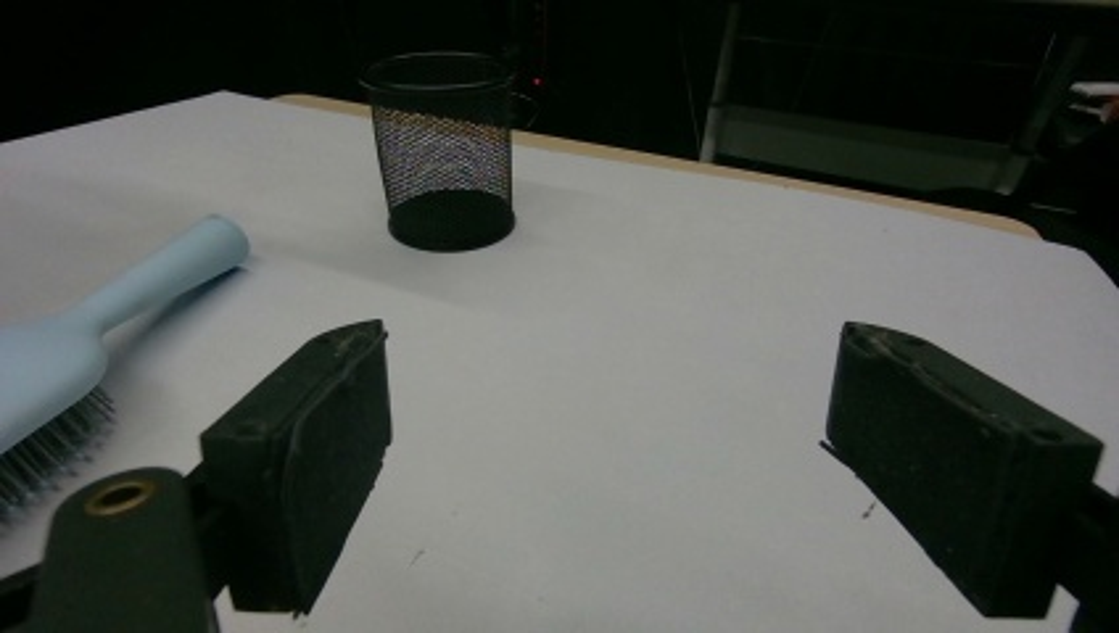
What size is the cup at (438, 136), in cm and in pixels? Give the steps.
True size ~ 12.5 cm
Edge pixels: (438, 54), (438, 249)
Size in pixels = 249 - 54 = 195 px
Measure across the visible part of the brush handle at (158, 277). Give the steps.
True size ~ 2.0 cm
Edge pixels: (147, 258), (170, 297)
Size in pixels = sqrt((170 - 147)**2 + (297 - 258)**2) = 45 px
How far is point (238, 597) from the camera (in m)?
0.068
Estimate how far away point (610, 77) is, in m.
1.864
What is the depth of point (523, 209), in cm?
40.4
